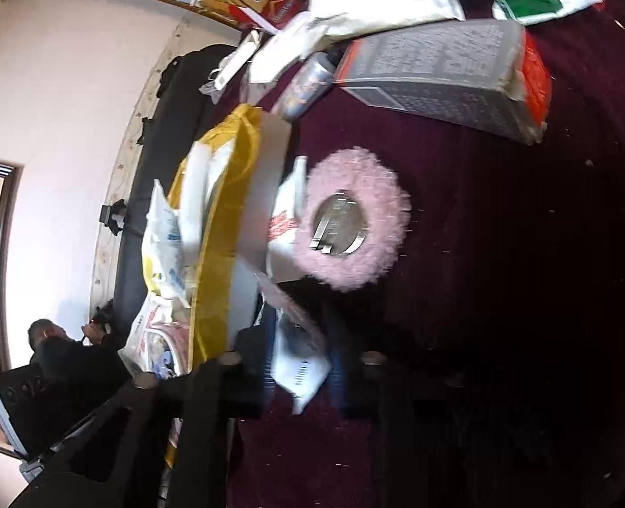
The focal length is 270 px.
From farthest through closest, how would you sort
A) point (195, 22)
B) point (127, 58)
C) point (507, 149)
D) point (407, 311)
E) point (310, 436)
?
point (195, 22) → point (127, 58) → point (310, 436) → point (407, 311) → point (507, 149)

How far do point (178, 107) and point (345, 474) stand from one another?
4.288 feet

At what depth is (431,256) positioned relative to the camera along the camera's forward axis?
87 millimetres

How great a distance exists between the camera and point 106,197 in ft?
3.339

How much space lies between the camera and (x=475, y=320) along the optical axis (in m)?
0.071

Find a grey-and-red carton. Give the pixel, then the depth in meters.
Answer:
[442, 76], 0.057 meters

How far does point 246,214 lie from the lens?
5.62 inches

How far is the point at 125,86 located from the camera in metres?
0.956

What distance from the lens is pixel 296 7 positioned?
0.695ft

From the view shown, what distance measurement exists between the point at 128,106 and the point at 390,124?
1464mm

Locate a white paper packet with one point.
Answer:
[299,360]

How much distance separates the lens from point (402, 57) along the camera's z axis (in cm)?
7.1

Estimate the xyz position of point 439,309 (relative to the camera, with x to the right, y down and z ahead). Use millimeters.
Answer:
(41, 18, 81)

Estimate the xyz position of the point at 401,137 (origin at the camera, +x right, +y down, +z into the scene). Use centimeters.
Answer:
(3.8, -4.8, 10.3)

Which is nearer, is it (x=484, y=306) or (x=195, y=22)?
(x=484, y=306)

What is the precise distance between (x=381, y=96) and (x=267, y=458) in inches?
7.72

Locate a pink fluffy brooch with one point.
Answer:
(353,218)

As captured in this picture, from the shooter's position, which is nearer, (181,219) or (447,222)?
(447,222)

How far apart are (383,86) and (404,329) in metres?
0.085

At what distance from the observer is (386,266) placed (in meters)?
0.100
